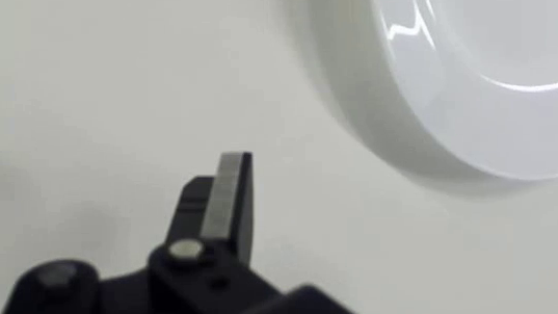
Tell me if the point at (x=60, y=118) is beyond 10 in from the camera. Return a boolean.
False
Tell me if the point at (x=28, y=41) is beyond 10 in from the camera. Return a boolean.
False
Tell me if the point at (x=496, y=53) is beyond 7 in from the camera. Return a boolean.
True
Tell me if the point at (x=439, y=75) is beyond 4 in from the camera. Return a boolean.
True
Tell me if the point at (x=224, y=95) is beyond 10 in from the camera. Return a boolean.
False
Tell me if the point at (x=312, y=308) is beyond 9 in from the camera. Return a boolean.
False
